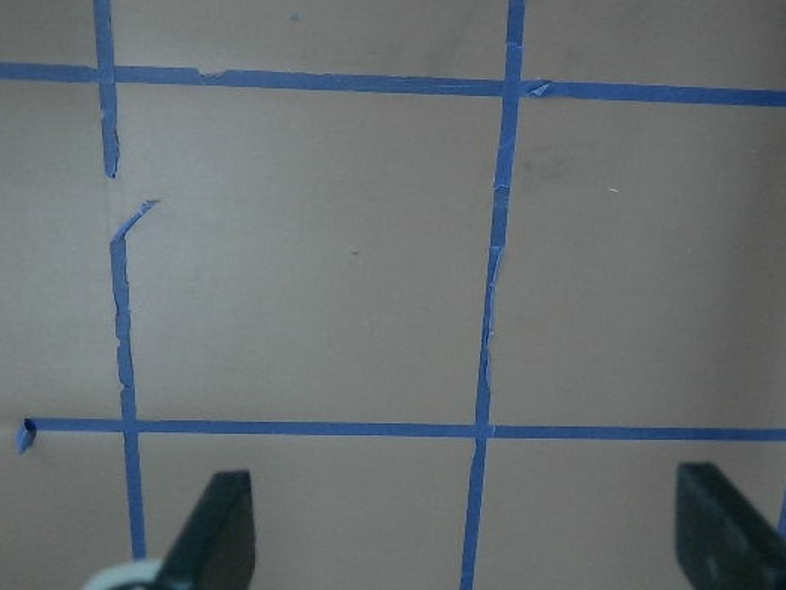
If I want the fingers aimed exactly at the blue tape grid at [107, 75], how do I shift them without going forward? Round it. 19 cm to the left / 12 cm up.
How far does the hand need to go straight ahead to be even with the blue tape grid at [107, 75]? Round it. 27 cm.
